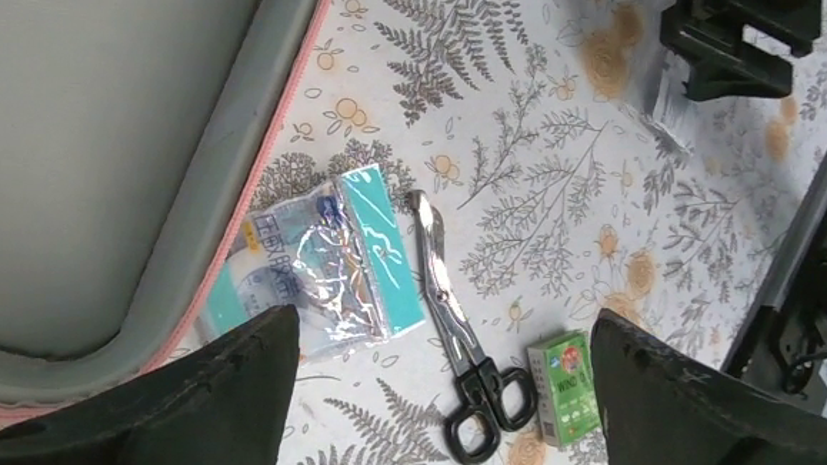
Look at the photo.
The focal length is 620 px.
Prompt: gap between jaw tips and the blue packet in metres?
Response: approximately 0.128 metres

Prompt: does the tool need to go right to center on the small green box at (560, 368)
Response: yes

Prompt: How far to the side of the end effector does the scissors lie in metres?
Response: right by 0.020 metres

Prompt: Tell me the along-axis distance from the gripper's tips to the small green box. Give it in metres.
Response: approximately 0.086 metres

